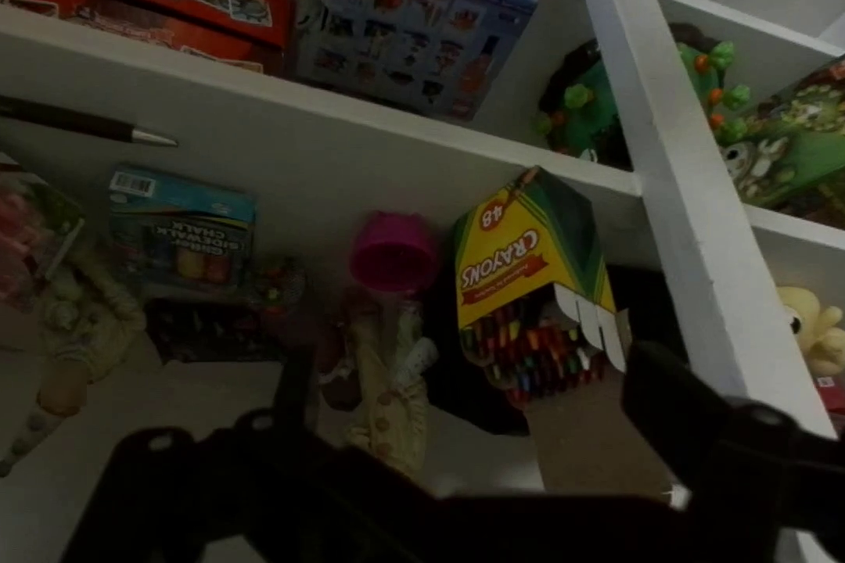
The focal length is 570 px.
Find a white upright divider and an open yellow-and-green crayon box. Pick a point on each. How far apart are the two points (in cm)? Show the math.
White upright divider: at (699, 212), depth ≈ 32.6 cm
Open yellow-and-green crayon box: at (526, 249), depth ≈ 32.6 cm
Gap in the image plane ≈ 10.0 cm
Depth gap = 32.6 - 32.6 = 0.0 cm
Straight-line distance = √(gap in the image plane² + depth gap²) = √(10.0² + 0.0²) = 10.0 cm
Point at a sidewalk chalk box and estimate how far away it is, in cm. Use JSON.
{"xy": [183, 227], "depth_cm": 36.1}
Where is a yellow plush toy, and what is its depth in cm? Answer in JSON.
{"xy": [812, 328], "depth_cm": 43.1}
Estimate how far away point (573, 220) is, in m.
0.343
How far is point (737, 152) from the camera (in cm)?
62.1
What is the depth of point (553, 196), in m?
0.339
